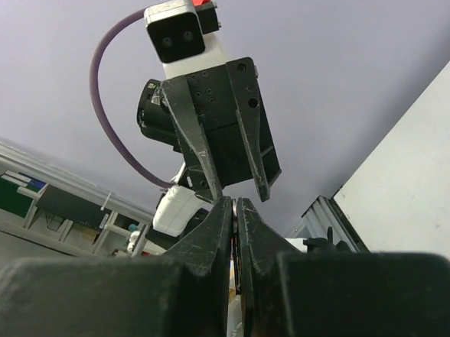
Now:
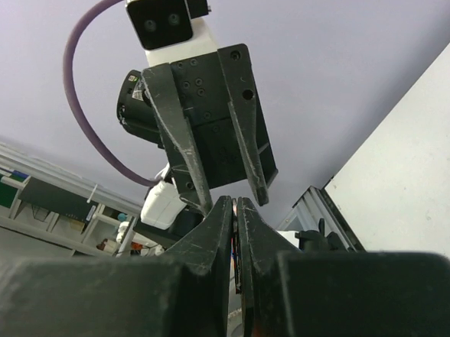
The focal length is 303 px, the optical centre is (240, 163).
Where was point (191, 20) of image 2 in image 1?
[203, 35]
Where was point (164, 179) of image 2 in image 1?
[177, 183]
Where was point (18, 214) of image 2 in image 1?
[33, 224]
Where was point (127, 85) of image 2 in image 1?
[147, 92]
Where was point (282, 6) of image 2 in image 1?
[289, 21]
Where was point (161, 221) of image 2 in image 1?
[172, 228]
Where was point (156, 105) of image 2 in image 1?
[174, 113]
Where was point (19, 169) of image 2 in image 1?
[37, 177]
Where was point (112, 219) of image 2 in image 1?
[123, 230]
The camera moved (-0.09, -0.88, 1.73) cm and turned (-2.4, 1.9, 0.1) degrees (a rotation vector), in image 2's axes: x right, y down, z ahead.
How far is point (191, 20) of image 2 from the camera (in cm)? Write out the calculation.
In image 1: (203, 35)
Lens distortion: small
Corrected for the turn = (203, 35) rotated by (2.4, -1.9, -0.1) degrees = (192, 19)
Parallax in x = 192 - 191 = 1 px, too small to triangulate
Depth: about 23.8 cm
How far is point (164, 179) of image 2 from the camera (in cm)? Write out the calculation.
In image 1: (177, 183)
Lens distortion: small
Corrected for the turn = (177, 183) rotated by (2.4, -1.9, -0.1) degrees = (167, 171)
Parallax in y = 171 - 179 = -8 px, too small to triangulate
Depth: about 42.3 cm
